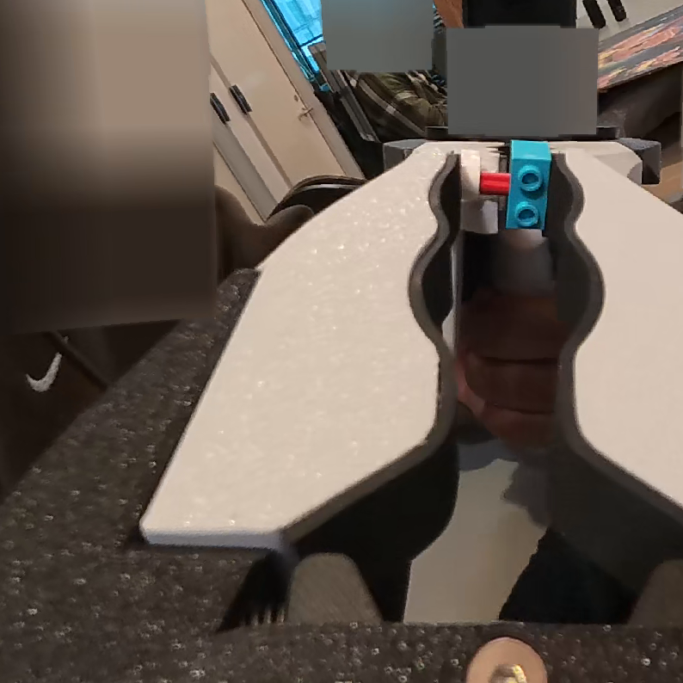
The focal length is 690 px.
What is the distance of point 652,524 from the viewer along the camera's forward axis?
0.219 ft

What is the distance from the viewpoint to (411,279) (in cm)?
9.5

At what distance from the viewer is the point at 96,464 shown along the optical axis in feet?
0.262

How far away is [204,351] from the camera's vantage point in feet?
0.294

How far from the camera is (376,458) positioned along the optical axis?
2.95 inches

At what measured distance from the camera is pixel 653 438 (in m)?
0.071

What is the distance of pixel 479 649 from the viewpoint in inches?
2.23
